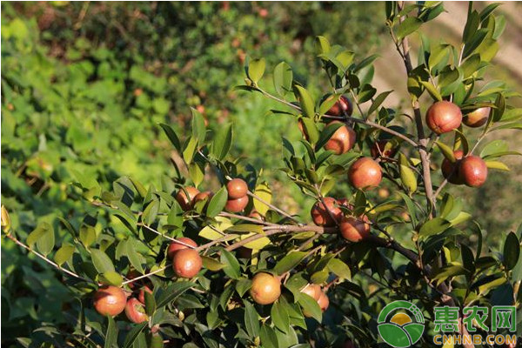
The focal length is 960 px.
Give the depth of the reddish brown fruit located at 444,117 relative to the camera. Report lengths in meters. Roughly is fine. Roughly 1.01 m
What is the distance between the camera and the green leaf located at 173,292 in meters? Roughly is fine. Roughly 0.99 m
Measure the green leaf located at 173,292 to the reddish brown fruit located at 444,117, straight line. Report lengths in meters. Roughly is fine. Roughly 0.34 m
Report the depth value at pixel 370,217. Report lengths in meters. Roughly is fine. Roughly 1.02 m
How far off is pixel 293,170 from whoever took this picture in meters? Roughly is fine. Roughly 1.06 m
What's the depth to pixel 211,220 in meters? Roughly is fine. Roughly 1.03 m
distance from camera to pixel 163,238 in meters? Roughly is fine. Roughly 1.09 m
